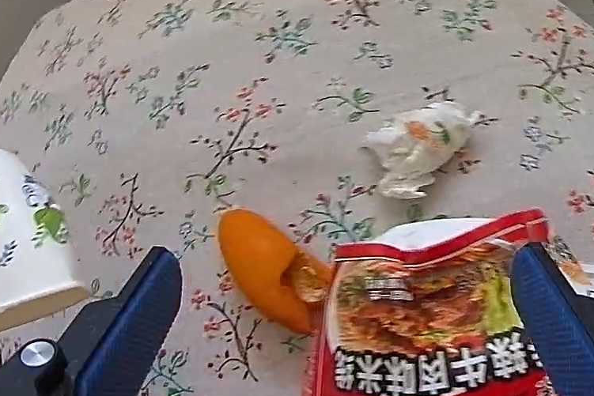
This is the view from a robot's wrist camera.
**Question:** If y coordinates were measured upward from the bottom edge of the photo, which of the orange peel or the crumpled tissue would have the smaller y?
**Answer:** The orange peel

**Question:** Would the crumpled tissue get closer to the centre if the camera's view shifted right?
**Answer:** Yes

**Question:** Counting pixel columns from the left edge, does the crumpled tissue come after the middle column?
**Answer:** Yes

